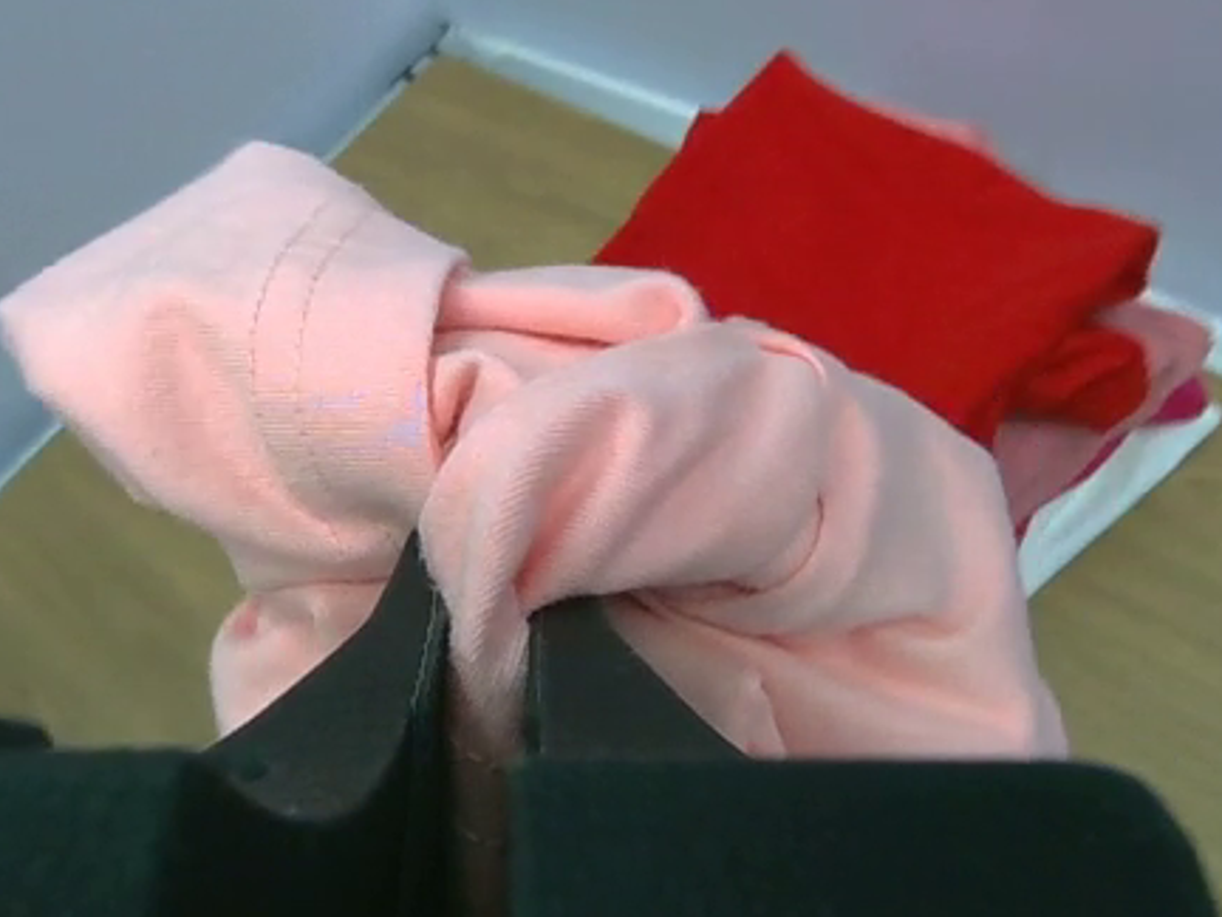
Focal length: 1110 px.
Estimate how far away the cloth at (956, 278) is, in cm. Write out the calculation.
Actual size: about 24.0 cm
Opposite edges: (682, 149), (1143, 366)
Size in the image = sqrt((1143 - 682)^2 + (366 - 149)^2) = 510 px
Distance from the camera = focal length * actual size / size in the image = 1110 * 24.0 / 510 = 52.2 cm
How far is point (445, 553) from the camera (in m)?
0.112
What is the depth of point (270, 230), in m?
0.145
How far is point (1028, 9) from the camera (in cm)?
50.3
